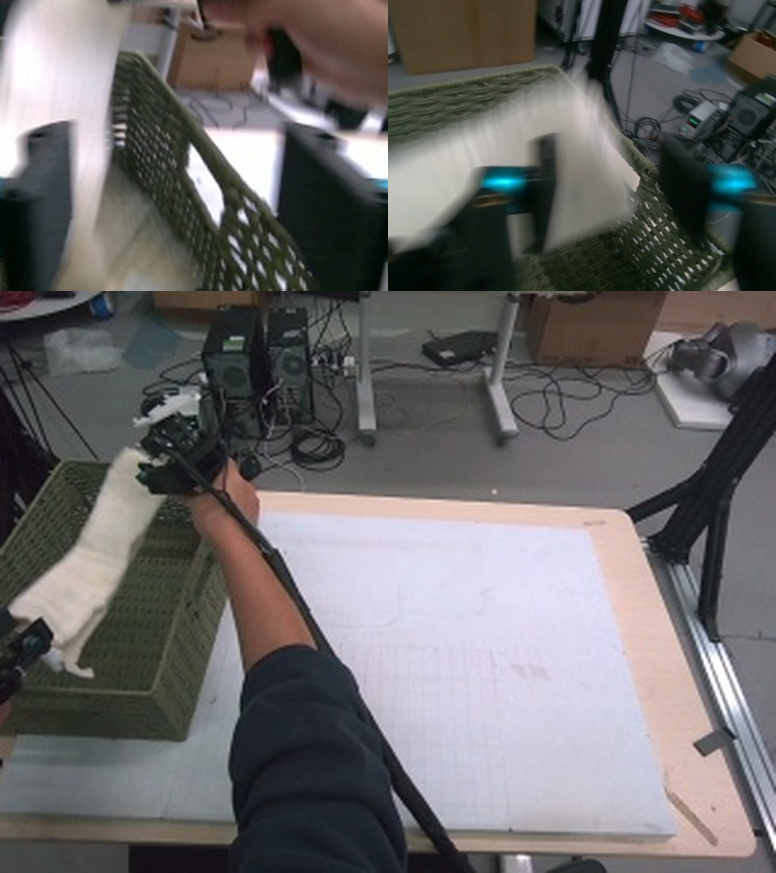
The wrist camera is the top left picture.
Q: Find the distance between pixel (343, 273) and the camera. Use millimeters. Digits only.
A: 86
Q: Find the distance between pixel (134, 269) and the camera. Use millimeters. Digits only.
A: 338
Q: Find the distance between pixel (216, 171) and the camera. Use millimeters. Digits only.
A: 289
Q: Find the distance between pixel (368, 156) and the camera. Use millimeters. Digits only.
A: 682
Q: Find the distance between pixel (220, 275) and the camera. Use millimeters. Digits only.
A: 288
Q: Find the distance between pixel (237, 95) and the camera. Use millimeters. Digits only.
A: 2801
